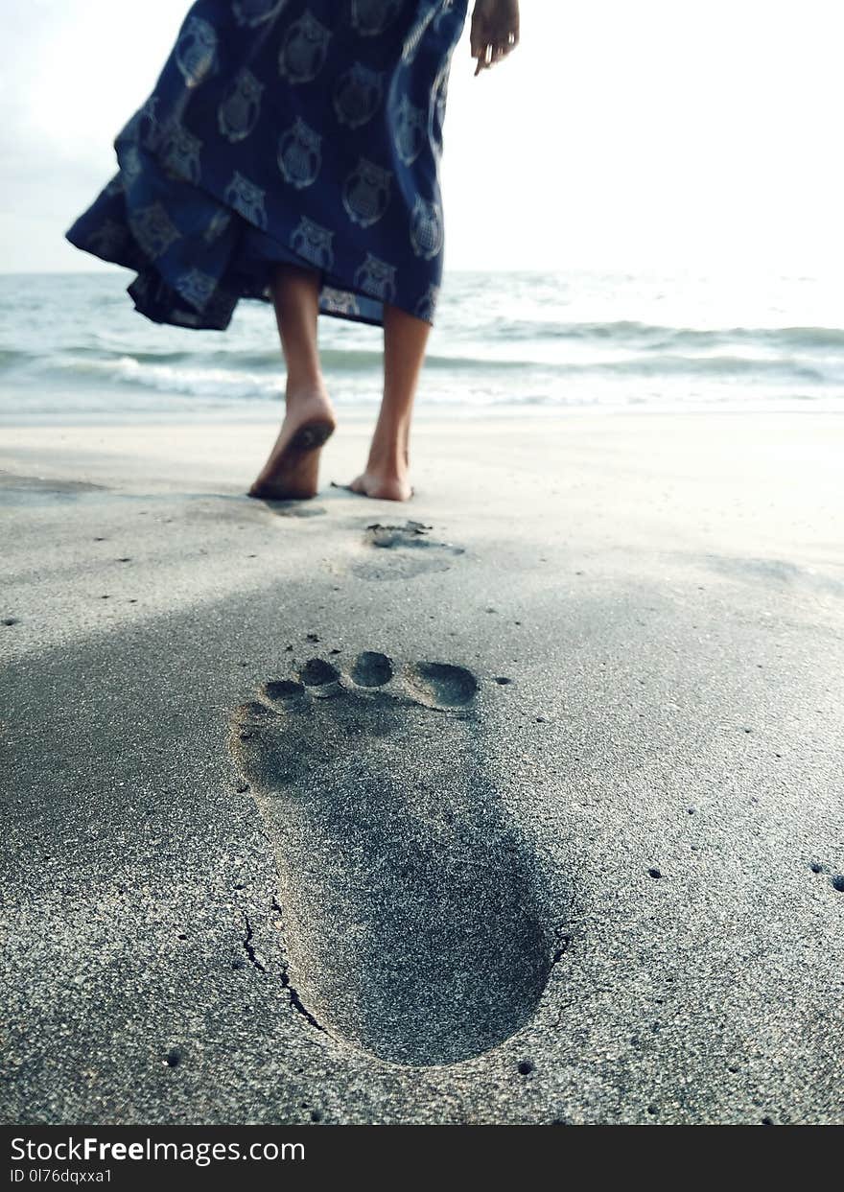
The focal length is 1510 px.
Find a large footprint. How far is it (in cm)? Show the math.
Position in the image: (396, 859)
Opposite edges: (320, 660), (464, 1056)
Span in pixels = sqrt((464 - 320)^2 + (1056 - 660)^2) = 421 px
Real span ≈ 17.0 cm
Depth = focal length * real span / span in pixels = 1510 * 17.0 / 421 = 61.0 cm
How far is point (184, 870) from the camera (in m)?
0.594
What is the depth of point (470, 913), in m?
0.593
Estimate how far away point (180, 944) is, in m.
0.570
